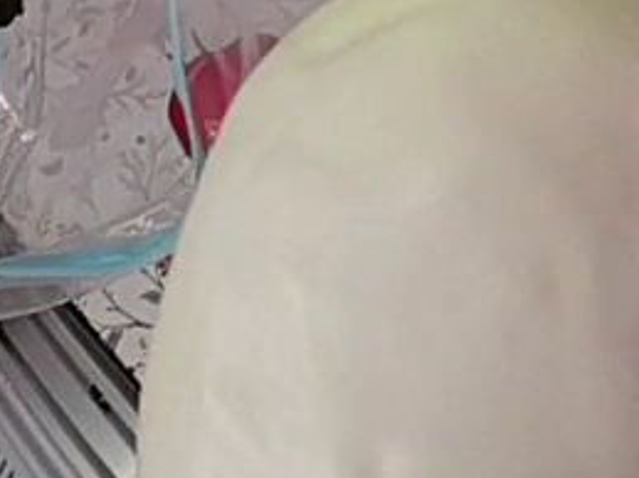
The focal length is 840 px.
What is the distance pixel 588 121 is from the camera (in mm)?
62

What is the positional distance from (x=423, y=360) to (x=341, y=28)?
0.102 ft

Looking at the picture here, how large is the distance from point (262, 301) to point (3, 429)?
0.544 metres

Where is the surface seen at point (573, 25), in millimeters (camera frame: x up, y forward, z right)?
(18, 65, 20)

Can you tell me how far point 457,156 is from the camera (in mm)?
61

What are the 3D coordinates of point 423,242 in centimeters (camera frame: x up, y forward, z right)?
(0.0, 6.0, 0.7)

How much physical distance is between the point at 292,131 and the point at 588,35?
0.083ft

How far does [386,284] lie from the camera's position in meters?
0.061

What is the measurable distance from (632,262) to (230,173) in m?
0.034

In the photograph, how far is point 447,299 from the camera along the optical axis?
2.34 inches

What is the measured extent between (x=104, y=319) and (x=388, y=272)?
1.601ft

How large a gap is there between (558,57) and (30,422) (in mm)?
534

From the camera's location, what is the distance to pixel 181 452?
0.067m

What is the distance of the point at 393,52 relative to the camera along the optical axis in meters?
0.067

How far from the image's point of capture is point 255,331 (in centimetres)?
6.5

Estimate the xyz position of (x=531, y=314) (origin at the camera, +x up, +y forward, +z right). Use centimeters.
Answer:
(-0.5, 5.9, 1.5)

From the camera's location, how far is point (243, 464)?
2.49 inches

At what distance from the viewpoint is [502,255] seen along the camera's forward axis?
5.9cm
